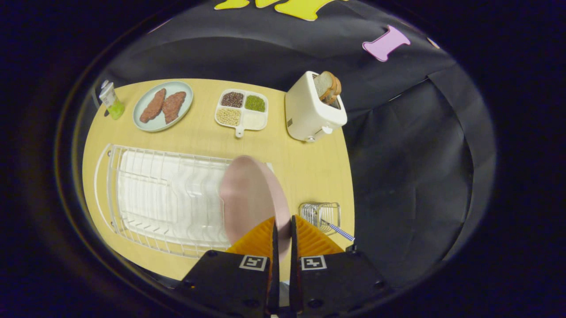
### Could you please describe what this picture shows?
A gripper with orange fingers holds a pink item over a light wooden table set with a dish rack, a plate of food, a divided tray and other kitchen things.

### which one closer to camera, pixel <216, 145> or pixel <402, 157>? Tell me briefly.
Pixel <216, 145>.

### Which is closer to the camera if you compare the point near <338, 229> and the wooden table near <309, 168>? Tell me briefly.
The point near <338, 229>.

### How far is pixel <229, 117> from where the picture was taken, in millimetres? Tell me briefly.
About 392mm.

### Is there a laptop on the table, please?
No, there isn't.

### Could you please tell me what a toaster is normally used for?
Browning slices of bread

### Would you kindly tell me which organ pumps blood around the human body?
The heart

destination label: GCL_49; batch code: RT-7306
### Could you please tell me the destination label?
GCL_49

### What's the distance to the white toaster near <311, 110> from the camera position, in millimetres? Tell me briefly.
Close to 344mm.

